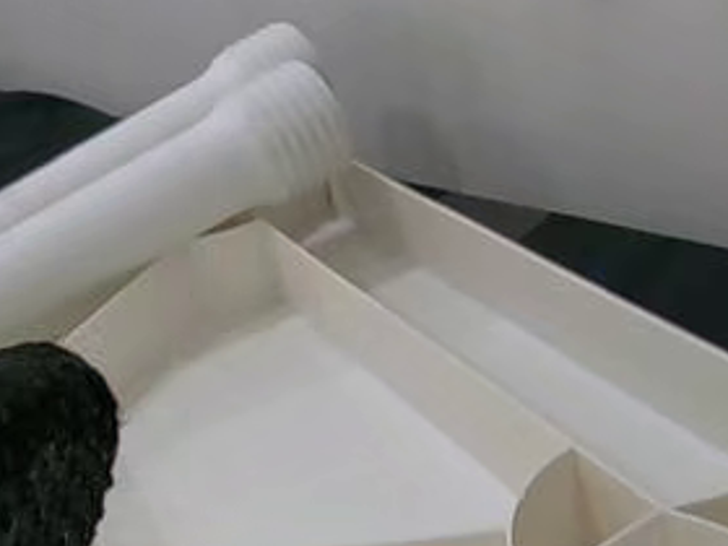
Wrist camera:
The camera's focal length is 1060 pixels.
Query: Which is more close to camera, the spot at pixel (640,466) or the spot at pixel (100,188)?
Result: The spot at pixel (640,466).
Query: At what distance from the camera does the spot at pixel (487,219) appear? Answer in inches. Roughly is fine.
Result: Approx. 18 inches.
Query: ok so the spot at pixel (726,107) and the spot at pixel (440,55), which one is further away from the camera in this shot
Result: The spot at pixel (440,55).
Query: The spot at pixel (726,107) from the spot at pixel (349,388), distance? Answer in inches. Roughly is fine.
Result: Approx. 7 inches.
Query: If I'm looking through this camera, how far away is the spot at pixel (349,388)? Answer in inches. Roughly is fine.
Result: Approx. 14 inches.
